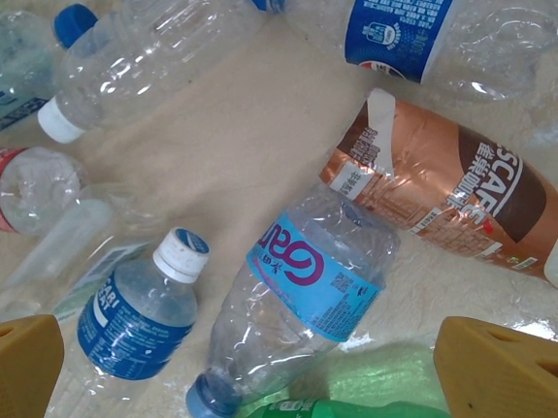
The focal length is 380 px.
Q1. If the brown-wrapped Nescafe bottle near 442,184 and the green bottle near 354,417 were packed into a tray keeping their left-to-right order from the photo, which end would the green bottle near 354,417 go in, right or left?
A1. left

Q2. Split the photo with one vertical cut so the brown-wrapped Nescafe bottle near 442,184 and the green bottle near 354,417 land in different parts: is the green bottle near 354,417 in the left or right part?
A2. left

